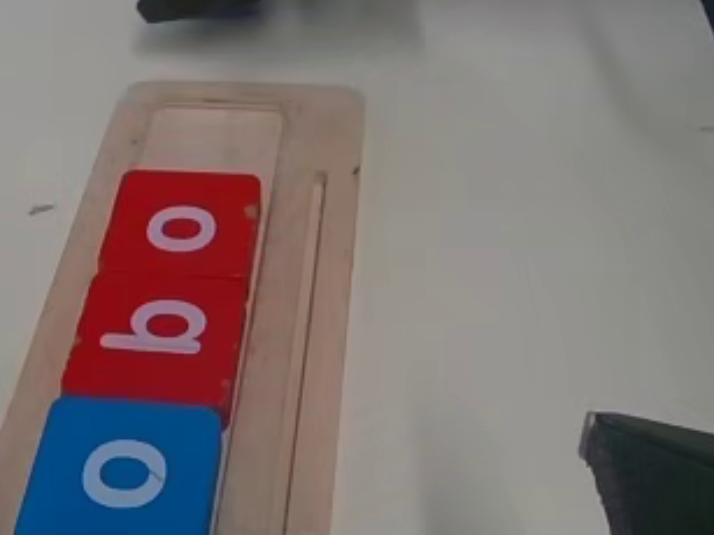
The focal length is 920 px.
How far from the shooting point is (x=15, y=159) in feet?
0.65

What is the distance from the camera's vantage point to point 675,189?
0.20 meters

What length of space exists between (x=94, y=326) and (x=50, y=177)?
59mm

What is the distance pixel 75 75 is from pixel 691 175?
0.463 feet

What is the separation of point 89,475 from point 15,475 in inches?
0.53

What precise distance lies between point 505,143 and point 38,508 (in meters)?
0.13

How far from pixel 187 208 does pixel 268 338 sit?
34 mm

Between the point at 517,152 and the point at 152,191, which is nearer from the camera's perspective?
the point at 152,191

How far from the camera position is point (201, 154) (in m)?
0.20

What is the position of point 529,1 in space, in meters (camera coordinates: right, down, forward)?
(0.042, -0.067, 0.249)

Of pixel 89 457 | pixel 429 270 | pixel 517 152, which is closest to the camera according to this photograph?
pixel 89 457

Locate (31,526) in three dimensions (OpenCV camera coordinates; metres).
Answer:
(-0.046, 0.037, 0.122)

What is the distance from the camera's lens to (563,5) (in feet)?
0.82

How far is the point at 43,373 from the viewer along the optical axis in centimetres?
14.7

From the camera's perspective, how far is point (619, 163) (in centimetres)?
20.8

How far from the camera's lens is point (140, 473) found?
0.424 feet

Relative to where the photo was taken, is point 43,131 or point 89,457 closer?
point 89,457

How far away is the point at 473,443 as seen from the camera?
153 millimetres

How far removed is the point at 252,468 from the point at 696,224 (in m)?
0.11

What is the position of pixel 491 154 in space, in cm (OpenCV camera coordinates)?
(2.8, -2.4, 20.7)

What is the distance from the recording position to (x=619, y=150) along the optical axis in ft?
0.69

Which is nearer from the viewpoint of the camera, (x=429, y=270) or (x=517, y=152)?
(x=429, y=270)

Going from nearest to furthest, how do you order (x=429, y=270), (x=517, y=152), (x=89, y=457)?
(x=89, y=457) → (x=429, y=270) → (x=517, y=152)
